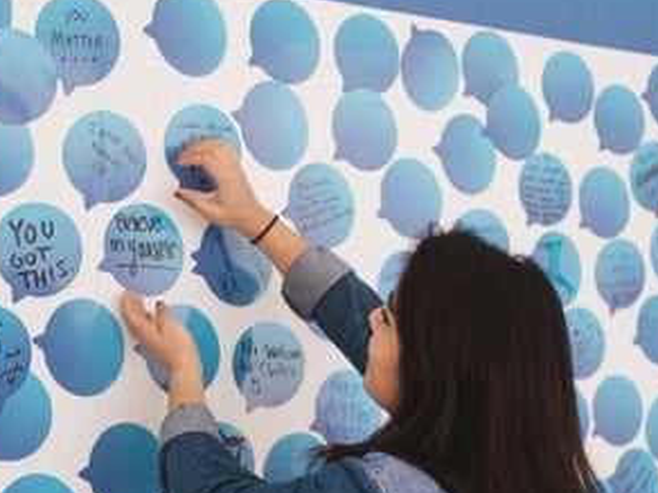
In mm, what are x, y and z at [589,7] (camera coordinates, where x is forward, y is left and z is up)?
(2223, -381, 347)

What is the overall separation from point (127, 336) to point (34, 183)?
210mm

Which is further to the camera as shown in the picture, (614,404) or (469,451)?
(614,404)

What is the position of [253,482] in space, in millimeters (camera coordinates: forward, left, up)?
(1553, 78, -245)

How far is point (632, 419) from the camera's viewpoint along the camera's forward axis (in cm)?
224

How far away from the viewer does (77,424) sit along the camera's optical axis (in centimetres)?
175

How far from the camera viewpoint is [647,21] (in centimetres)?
228

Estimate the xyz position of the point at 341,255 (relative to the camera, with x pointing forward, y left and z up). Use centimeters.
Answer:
(199, -2, -1)

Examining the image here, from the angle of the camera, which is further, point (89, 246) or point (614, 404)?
point (614, 404)

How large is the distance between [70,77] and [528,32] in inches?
28.0

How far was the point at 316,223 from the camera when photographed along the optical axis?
196 centimetres

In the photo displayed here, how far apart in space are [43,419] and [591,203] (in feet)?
2.97

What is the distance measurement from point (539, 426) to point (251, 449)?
0.47 m

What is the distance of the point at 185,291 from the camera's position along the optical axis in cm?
185

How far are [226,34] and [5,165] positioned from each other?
0.33m

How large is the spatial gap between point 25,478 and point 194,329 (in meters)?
0.28

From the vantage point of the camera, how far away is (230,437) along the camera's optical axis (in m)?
1.87

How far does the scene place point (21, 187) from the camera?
1.72 metres

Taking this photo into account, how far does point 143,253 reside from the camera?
5.94 feet

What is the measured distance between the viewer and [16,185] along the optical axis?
172 centimetres
